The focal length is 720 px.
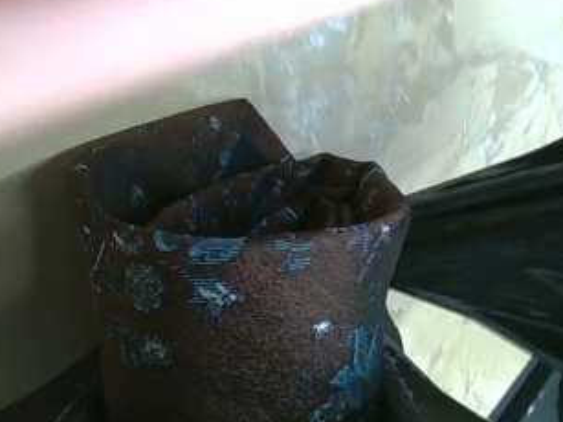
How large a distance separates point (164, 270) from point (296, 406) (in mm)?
25

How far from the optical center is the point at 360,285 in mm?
97

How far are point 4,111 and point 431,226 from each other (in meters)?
0.129

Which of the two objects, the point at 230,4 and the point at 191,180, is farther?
the point at 191,180

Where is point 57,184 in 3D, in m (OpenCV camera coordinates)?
(-0.041, -0.005, 0.133)

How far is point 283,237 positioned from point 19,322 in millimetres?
67

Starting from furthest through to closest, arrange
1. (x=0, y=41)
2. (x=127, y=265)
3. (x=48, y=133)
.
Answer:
(x=48, y=133) > (x=127, y=265) > (x=0, y=41)

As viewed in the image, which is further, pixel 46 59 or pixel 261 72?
pixel 261 72

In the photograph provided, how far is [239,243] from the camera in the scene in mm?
87

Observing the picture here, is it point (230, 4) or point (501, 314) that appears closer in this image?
point (230, 4)

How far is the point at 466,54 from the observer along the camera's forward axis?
0.842ft

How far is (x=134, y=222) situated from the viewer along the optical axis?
13.0cm

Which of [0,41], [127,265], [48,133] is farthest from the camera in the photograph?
[48,133]

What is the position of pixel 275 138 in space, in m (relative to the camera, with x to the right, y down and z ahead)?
(-0.001, -0.017, 0.165)

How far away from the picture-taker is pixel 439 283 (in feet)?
0.503

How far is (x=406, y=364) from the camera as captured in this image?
120mm

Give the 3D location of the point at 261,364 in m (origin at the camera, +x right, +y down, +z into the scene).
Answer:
(-0.003, 0.020, 0.091)

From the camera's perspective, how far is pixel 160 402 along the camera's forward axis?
0.094 m

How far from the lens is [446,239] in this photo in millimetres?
149

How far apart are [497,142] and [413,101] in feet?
0.259

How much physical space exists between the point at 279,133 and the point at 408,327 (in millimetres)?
109

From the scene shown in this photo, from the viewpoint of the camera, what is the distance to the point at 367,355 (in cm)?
10.2

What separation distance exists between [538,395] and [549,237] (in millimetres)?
292
